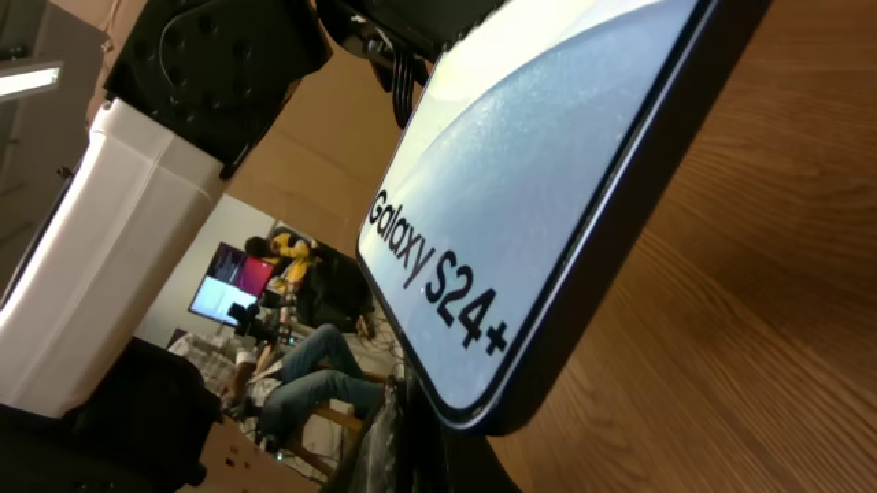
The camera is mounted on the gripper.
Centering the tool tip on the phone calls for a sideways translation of 0.7 inches to the right.
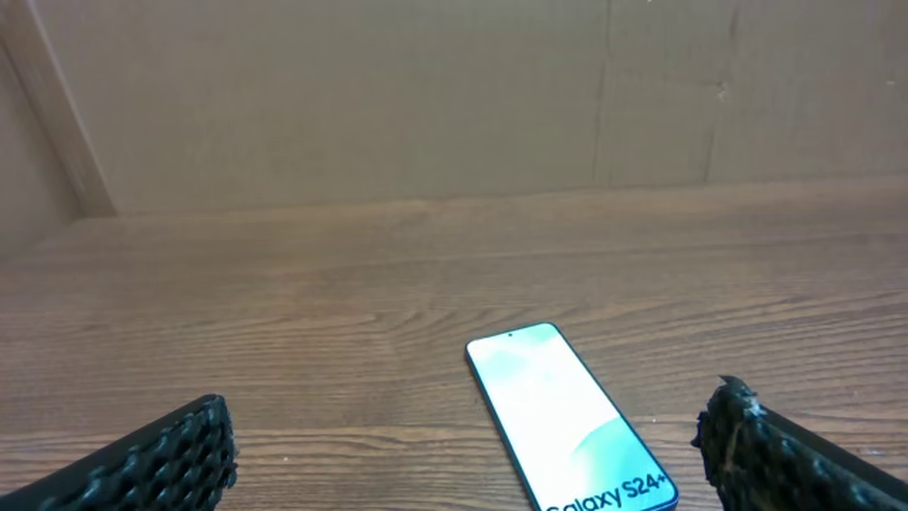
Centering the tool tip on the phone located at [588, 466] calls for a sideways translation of 2.9 inches to the right.
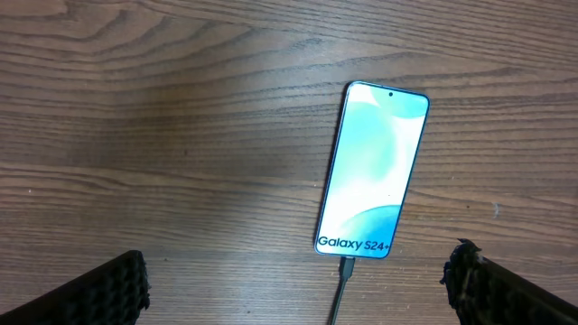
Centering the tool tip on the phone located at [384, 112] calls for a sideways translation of 3.1 inches to the right.
